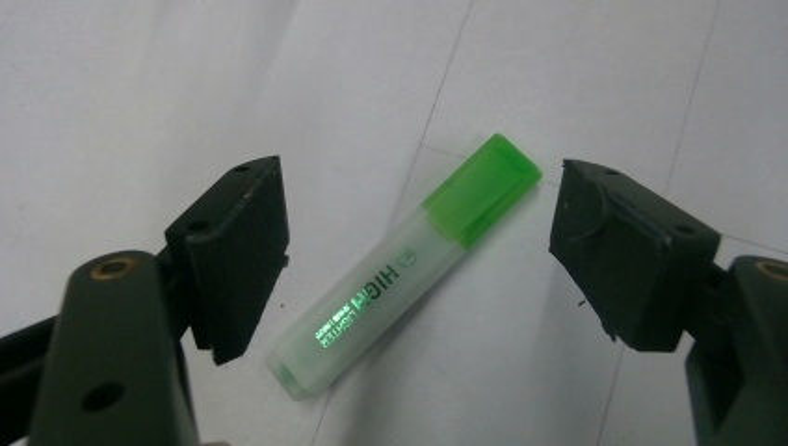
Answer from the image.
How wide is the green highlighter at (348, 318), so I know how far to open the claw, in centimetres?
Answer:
2.3 centimetres
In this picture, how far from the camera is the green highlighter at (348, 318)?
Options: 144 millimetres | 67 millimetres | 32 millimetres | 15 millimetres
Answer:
144 millimetres
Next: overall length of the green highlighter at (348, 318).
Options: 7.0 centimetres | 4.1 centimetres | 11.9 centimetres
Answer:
11.9 centimetres
